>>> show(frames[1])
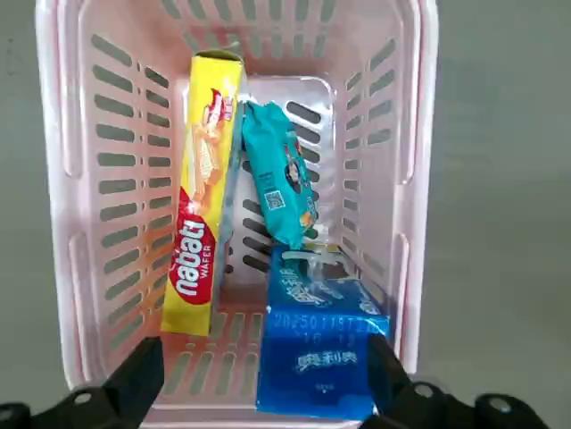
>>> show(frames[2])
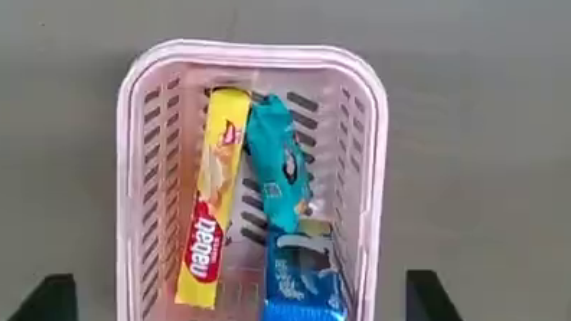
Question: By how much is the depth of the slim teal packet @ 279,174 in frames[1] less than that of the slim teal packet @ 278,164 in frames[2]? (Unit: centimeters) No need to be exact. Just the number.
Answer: 24

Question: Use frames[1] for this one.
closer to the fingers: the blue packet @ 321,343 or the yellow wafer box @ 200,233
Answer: blue packet

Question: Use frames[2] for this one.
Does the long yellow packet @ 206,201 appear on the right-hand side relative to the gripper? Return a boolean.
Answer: false

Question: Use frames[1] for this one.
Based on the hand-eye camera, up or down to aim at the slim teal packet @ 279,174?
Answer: up

